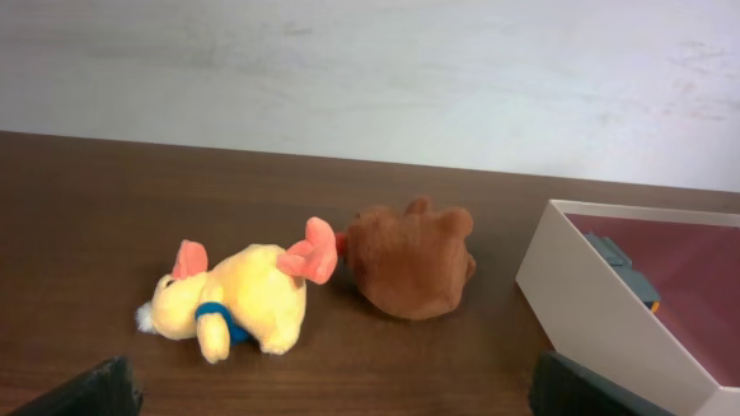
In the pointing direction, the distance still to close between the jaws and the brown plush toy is 8.5 inches.
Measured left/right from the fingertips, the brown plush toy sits 2.0 inches right.
